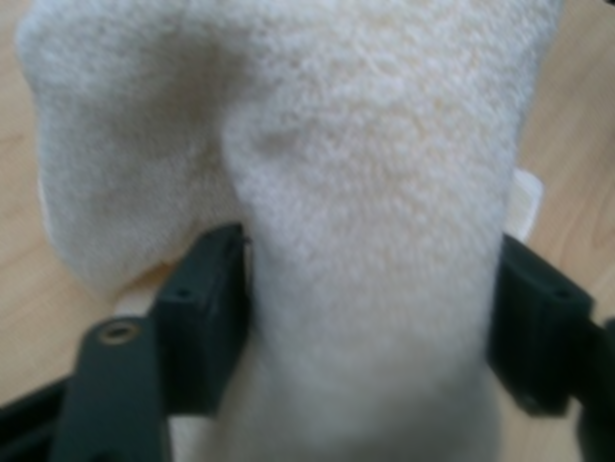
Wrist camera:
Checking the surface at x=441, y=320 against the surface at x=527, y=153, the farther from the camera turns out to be the surface at x=527, y=153.
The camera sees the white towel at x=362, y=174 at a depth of 6.9 cm.
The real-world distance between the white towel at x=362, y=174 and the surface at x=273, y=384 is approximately 4.4 cm.
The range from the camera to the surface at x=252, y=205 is 7.7 cm.
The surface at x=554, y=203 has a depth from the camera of 22.5 cm.
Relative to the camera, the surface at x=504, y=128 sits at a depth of 7.2 cm.
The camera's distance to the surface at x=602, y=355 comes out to 6.4 cm.
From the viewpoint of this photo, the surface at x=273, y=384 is 8.1 cm away.
